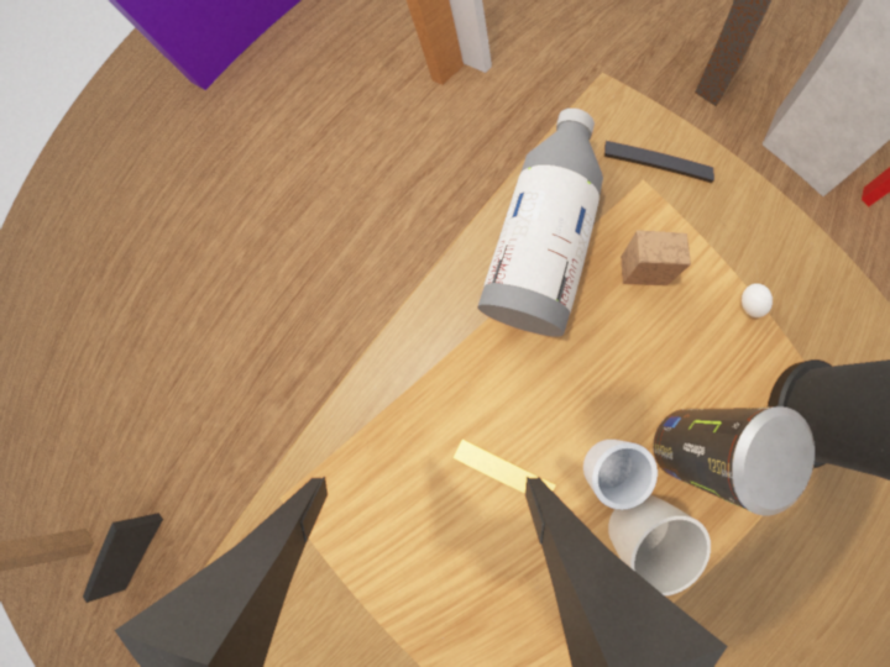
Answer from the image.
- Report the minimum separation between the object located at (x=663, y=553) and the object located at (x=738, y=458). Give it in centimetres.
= 1.7
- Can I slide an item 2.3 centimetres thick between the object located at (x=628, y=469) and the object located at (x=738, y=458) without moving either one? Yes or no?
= no
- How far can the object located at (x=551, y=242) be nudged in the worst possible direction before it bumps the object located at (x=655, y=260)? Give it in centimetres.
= 2.9
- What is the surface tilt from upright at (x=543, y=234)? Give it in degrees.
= 90
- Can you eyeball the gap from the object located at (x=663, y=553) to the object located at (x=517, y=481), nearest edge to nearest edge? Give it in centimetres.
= 5.1
